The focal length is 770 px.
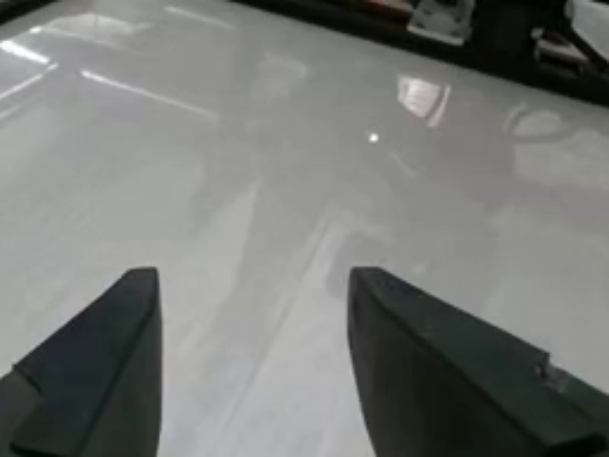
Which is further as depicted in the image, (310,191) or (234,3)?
(234,3)

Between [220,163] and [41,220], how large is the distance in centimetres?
12.4

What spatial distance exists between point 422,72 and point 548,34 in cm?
15.4

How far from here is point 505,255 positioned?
44.1 cm

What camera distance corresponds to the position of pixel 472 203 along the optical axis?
486mm

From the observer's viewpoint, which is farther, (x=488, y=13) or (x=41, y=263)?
(x=488, y=13)

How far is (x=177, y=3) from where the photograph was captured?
691mm

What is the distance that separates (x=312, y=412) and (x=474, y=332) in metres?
0.221

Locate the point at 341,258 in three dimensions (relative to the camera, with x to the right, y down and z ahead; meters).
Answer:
(0.017, 0.014, 0.398)

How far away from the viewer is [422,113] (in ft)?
1.957

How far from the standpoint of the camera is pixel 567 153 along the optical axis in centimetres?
59.0

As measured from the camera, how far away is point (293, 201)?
436 millimetres

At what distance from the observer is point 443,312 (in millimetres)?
93

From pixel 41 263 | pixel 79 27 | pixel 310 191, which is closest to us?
pixel 41 263

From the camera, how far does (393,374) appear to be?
0.092 metres

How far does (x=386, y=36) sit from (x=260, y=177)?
0.322 m

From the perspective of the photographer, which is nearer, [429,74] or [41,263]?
[41,263]

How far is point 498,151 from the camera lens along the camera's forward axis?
22.26 inches

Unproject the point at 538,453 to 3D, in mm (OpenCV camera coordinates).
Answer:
(18, 18, 65)

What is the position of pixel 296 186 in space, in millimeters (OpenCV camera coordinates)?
(-6, -25, 451)

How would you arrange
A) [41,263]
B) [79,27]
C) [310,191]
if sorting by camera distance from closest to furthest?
[41,263]
[310,191]
[79,27]

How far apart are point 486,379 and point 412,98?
1.829 ft

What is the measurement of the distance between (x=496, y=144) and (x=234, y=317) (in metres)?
0.305
